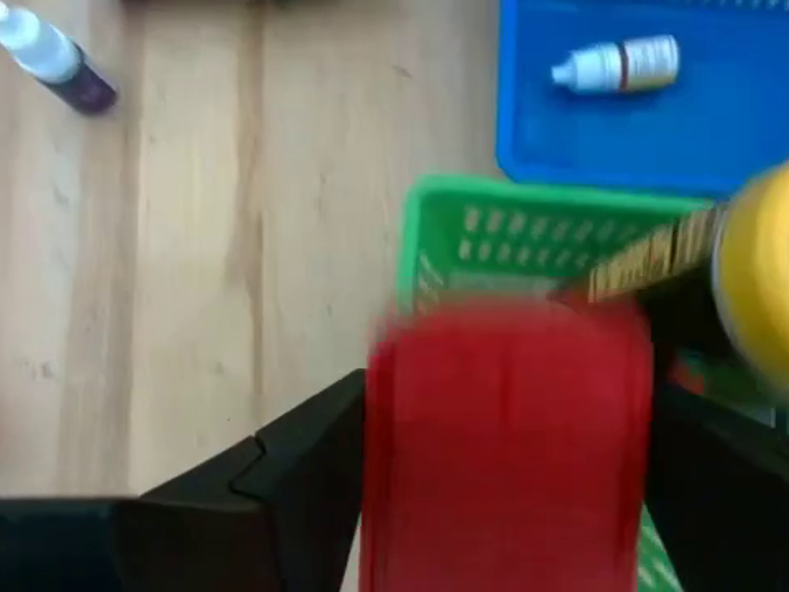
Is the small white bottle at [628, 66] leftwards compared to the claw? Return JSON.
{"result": false}
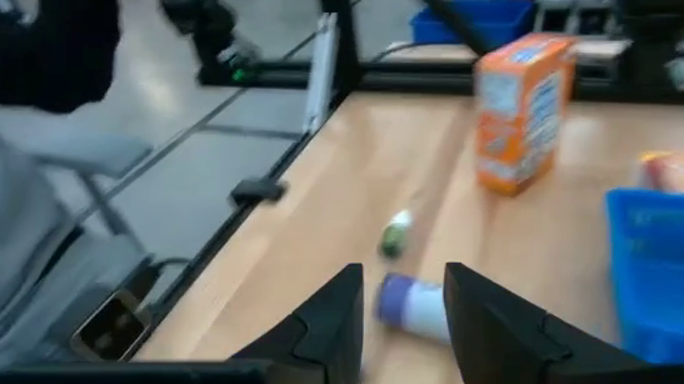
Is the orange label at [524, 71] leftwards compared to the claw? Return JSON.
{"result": false}
